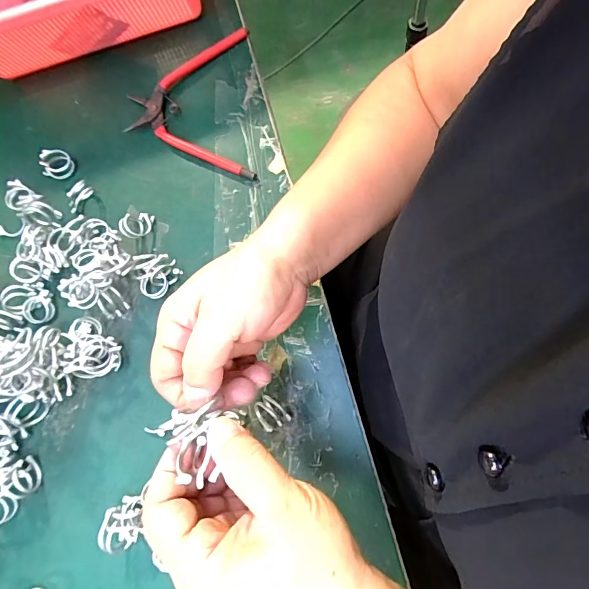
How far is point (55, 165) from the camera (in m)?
0.35
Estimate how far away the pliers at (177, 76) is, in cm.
36.3
